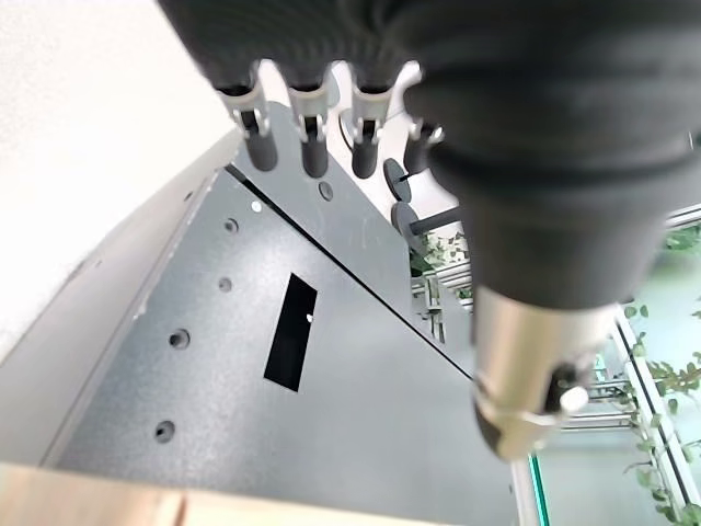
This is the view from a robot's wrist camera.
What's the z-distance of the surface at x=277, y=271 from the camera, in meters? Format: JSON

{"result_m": 0.29}

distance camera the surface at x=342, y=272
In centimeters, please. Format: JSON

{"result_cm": 36}

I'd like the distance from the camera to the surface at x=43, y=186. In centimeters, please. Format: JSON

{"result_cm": 53}

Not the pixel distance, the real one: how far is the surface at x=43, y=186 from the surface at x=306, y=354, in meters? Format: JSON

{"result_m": 0.55}

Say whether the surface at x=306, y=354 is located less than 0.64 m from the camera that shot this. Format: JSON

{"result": true}

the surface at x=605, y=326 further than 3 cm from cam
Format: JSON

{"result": true}

